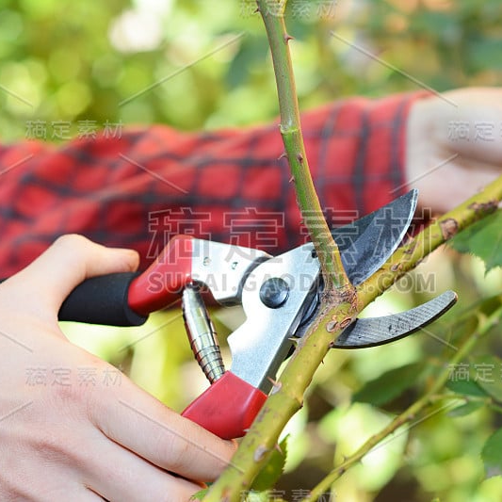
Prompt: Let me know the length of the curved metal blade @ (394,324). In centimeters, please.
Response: roughly 5.1cm

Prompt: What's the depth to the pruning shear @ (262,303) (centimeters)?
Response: roughly 46.0cm

